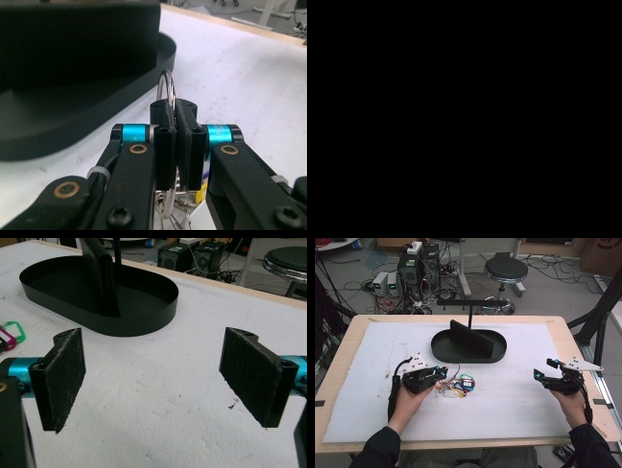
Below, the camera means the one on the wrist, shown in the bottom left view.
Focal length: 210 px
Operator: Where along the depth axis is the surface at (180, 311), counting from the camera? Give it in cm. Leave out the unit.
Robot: 32.7
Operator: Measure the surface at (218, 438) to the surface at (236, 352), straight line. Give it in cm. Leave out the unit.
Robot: 10.3
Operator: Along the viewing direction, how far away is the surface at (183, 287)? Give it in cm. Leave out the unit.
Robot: 39.2
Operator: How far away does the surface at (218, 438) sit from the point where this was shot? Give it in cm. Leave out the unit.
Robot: 17.7
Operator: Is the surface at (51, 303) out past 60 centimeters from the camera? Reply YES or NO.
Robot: NO.
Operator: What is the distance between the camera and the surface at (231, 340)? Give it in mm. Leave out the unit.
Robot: 109
